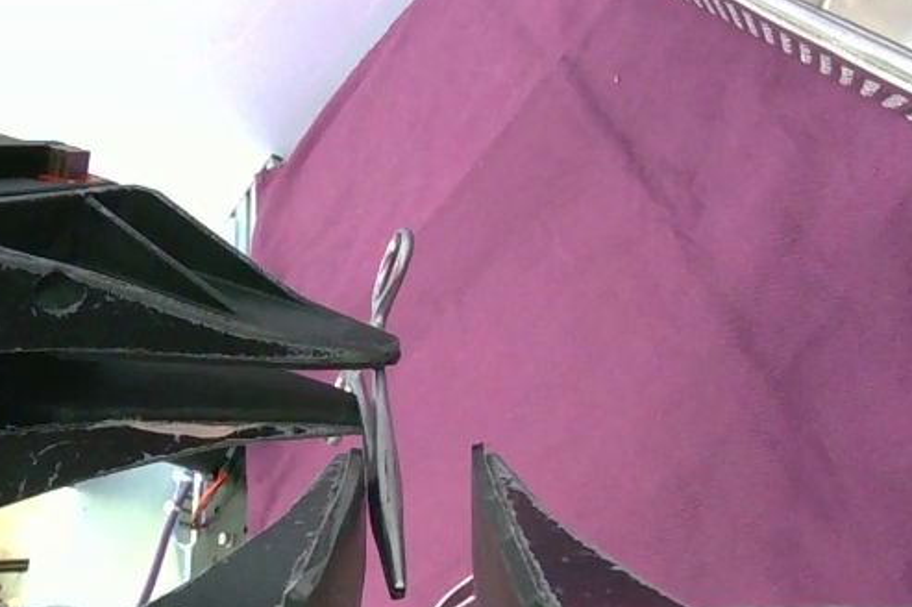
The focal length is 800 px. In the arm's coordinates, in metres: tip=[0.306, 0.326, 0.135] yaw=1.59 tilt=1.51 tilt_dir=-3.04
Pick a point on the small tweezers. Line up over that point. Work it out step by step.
Small tweezers: pixel (454, 606)
Spot straight below the gripper: (766, 604)
Error right in the picture: about -0.130 m
Error up in the picture: about 0.031 m
Picture right, in the arm's axes = (cos(yaw), sin(yaw)) = (cos(1.59), sin(1.59)) = (-0.019, 1.000)
Picture up, in the arm's axes = (-sin(yaw), cos(yaw)) = (-1.000, -0.019)
Move = error right * picture right + error up * picture up = -0.130 * (-0.019, 1.000) + 0.031 * (-1.000, -0.019) = (-0.029, -0.131) m
Goal = tip + move = (0.306, 0.326) + (-0.029, -0.131) = (0.277, 0.195) m
Distance to move = sqrt((-0.029)^2 + (-0.131)^2) = 0.134 m
Lined up to begin with (within 0.02 m)? 0.134 >= 0.02, so no
